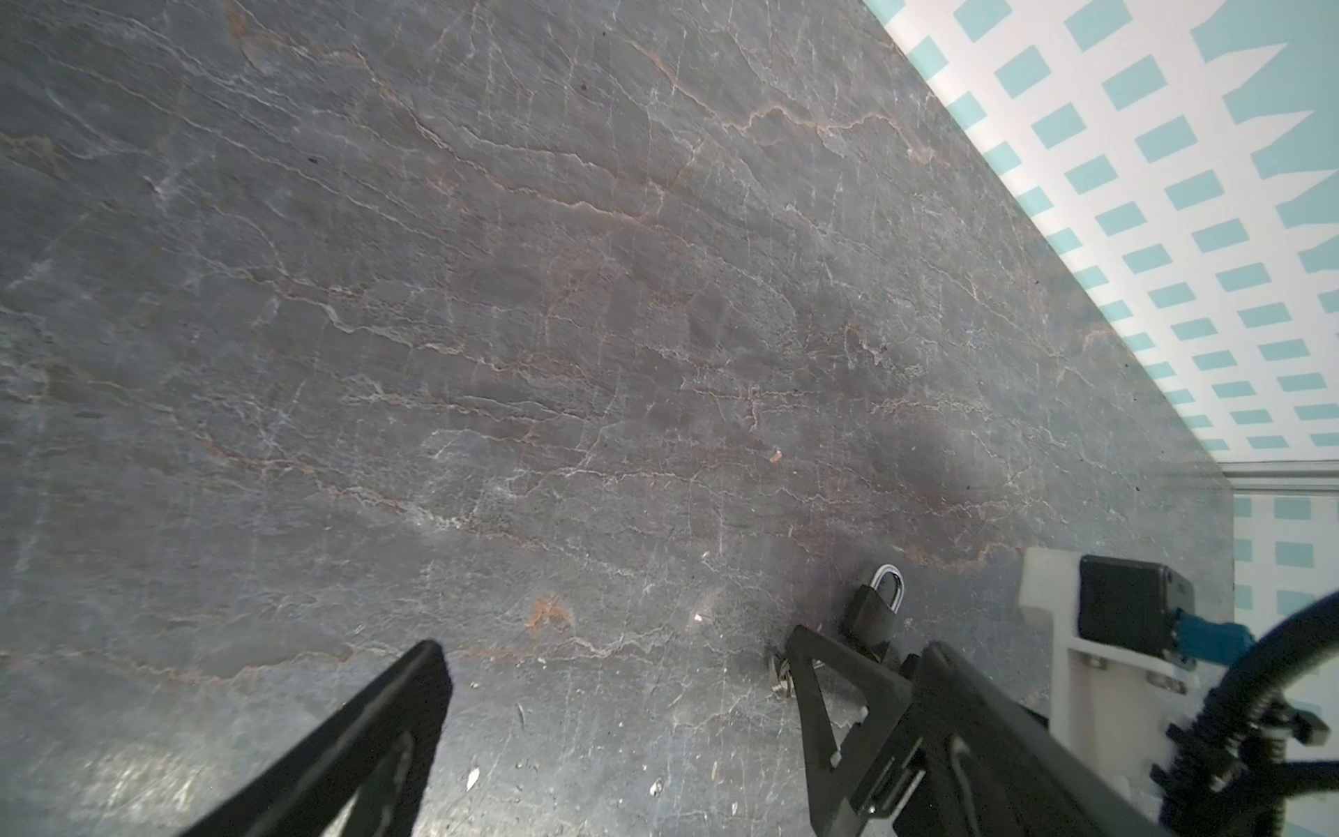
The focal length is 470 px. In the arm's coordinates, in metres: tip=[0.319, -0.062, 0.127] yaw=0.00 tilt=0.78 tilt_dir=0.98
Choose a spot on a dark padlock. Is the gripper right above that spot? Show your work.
Dark padlock: at (872, 614)
Where the gripper would land: (536, 577)
Error right in the picture ≈ 0.190 m
Error up in the picture ≈ -0.035 m
Picture right, in the arm's axes = (cos(yaw), sin(yaw)) = (cos(0.00), sin(0.00)) = (1.000, 0.000)
Picture up, in the arm's axes = (-sin(yaw), cos(yaw)) = (0.000, 1.000)
Move = error right × picture right + error up × picture up = 0.190 × (1.000, 0.000) + (-0.035) × (0.000, 1.000) = (0.190, -0.035) m
New position = tip + move = (0.319, -0.062) + (0.190, -0.035) = (0.509, -0.097) m
Distance to move = √(0.190² + (-0.035)²) = 0.193 m
Lined up (within 0.02 m)? 0.193 ≥ 0.02, so no
